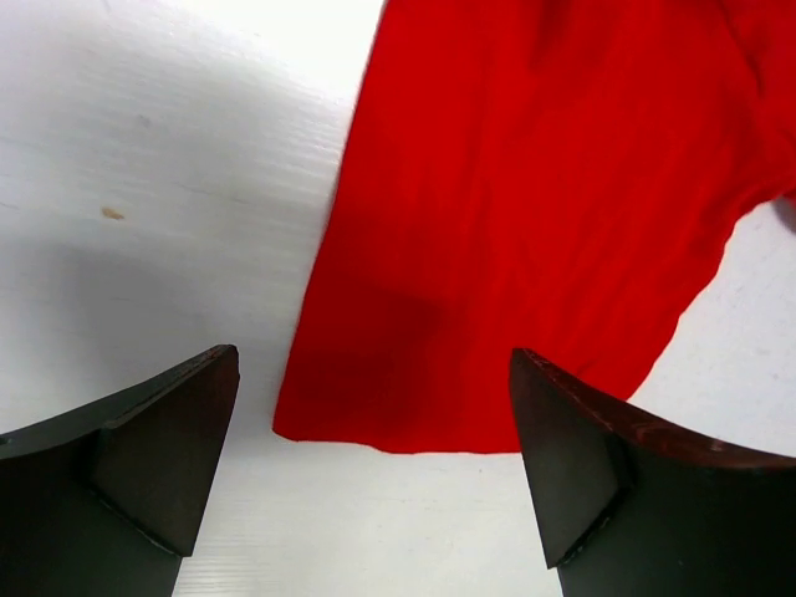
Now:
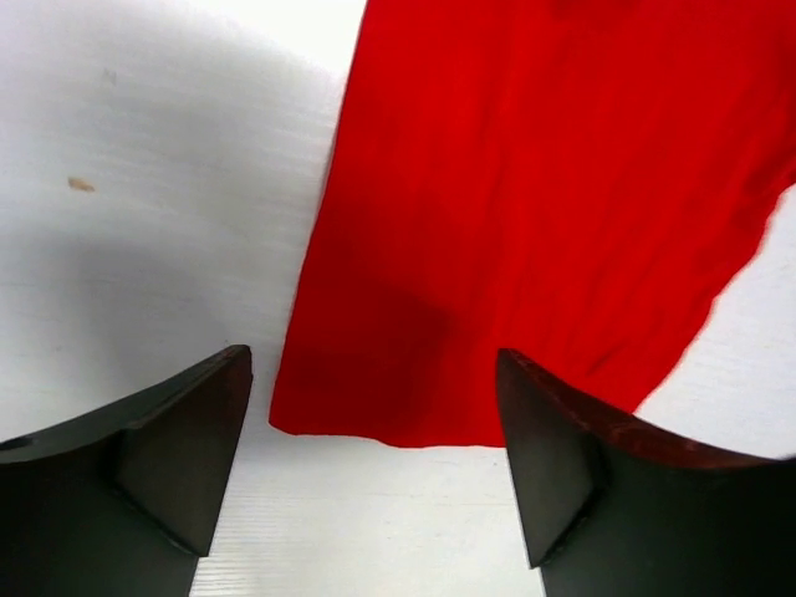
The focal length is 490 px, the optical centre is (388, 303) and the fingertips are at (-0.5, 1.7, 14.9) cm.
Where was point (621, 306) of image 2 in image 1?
[596, 320]
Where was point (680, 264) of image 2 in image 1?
[648, 284]
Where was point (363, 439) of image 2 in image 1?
[360, 445]
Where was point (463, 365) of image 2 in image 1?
[453, 374]
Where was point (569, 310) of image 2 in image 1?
[550, 322]
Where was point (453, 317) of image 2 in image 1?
[445, 328]
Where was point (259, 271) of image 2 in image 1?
[266, 290]
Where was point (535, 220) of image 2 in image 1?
[517, 241]
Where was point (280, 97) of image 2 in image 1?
[292, 138]
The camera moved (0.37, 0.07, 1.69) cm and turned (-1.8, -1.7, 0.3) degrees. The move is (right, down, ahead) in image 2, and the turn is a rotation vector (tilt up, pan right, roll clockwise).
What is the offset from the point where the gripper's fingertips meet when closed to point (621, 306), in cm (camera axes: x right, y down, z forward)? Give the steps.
In image 1: (596, 320)
Lens distortion: small
With the camera's turn undone = (596, 320) rotated by (1.8, 1.7, -0.3) degrees = (613, 304)
Shift in x = 613 - 621 = -8 px, too small to triangulate
Depth by eye ~ 19.0 cm
Right of the camera = (x - centre x) * depth / focal length = (621 - 388) * 19.0 / 490 = 9.0 cm
Down from the camera = (y - centre y) * depth / focal length = (306 - 303) * 19.0 / 490 = 0.1 cm
From the fingertips = (right, down, depth) - fingertips = (9.0, 0.1, 19.0) - (-0.5, 1.7, 14.9) = (9.5, -1.6, 4.1) cm
Would the fingertips close on that exact spot? no
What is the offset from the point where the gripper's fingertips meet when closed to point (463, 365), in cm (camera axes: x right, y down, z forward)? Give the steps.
In image 1: (453, 374)
Lens distortion: small
With the camera's turn undone = (453, 374) rotated by (1.8, 1.7, -0.3) degrees = (468, 358)
Shift in y = 358 - 365 = -7 px, too small to triangulate
Depth by eye ~ 18.7 cm
Right of the camera = (x - centre x) * depth / focal length = (463 - 388) * 18.7 / 490 = 2.9 cm
Down from the camera = (y - centre y) * depth / focal length = (365 - 303) * 18.7 / 490 = 2.4 cm
From the fingertips = (right, down, depth) - fingertips = (2.9, 2.4, 18.7) - (-0.5, 1.7, 14.9) = (3.4, 0.7, 3.8) cm
Would the fingertips close on that exact spot? no
